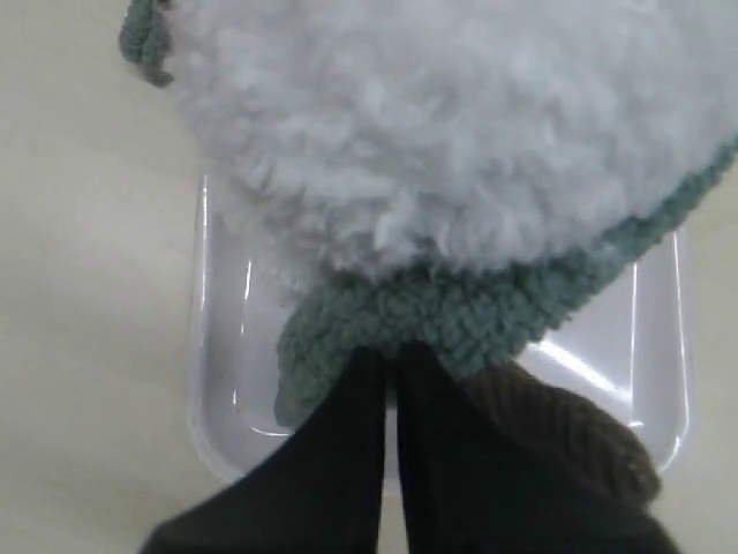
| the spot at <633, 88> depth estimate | 7.9cm |
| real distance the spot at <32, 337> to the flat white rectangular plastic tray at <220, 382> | 7.5cm |
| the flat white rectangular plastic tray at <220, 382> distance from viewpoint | 22.6cm |
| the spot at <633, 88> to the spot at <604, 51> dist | 0.7cm |
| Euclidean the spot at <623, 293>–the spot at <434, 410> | 18.2cm |
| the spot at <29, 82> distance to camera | 23.8cm |
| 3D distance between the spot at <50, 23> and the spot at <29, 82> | 2.7cm |
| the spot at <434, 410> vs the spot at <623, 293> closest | the spot at <434, 410> |
